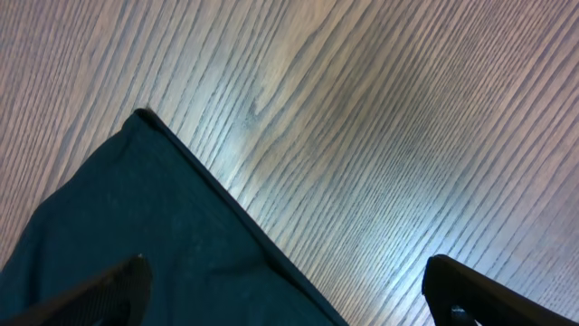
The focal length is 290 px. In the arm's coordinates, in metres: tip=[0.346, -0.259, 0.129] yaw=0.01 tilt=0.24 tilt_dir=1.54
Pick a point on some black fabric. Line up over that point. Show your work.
Black fabric: pixel (143, 204)
Spot straight below the gripper: (286, 174)
Gap right in the image ≈ -0.113 m
Gap up in the image ≈ -0.025 m
Image right, in the arm's axes = (cos(yaw), sin(yaw)) = (cos(0.01), sin(0.01)) = (1.000, 0.010)
Image up, in the arm's axes = (-sin(yaw), cos(yaw)) = (-0.010, 1.000)
Move = gap right * image right + gap up * image up = -0.113 * (1.000, 0.010) + (-0.025) * (-0.010, 1.000) = (-0.113, -0.026) m
Target = tip + move = (0.346, -0.259) + (-0.113, -0.026) = (0.233, -0.285) m
Length of the move = sqrt((-0.113)^2 + (-0.026)^2) = 0.116 m
Lined up already (within 0.02 m)? 0.116 >= 0.02, so no
